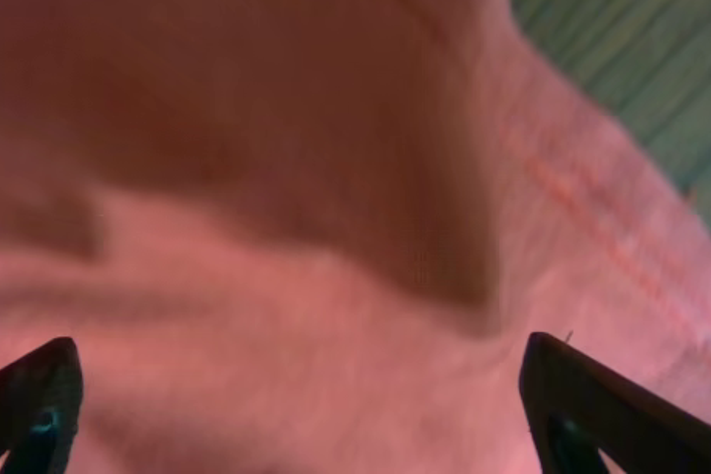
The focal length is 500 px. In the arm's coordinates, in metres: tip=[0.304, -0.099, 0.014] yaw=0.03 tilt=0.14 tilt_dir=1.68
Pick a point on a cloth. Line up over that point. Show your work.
Cloth: pixel (200, 139)
Going straight down, the gripper lands at: (298, 308)
Error right in the image ≈ -0.021 m
Error up in the image ≈ 0.041 m
Image right, in the arm's axes = (cos(yaw), sin(yaw)) = (cos(0.03), sin(0.03)) = (1.000, 0.030)
Image up, in the arm's axes = (-sin(yaw), cos(yaw)) = (-0.030, 1.000)
Move = error right × image right + error up × image up = -0.021 × (1.000, 0.030) + 0.041 × (-0.030, 1.000) = (-0.022, 0.040) m
New position = tip + move = (0.304, -0.099) + (-0.022, 0.040) = (0.282, -0.059) m
Distance to move = √((-0.022)² + 0.040²) = 0.046 m
Already lined up (within 0.02 m)? 0.046 ≥ 0.02, so no
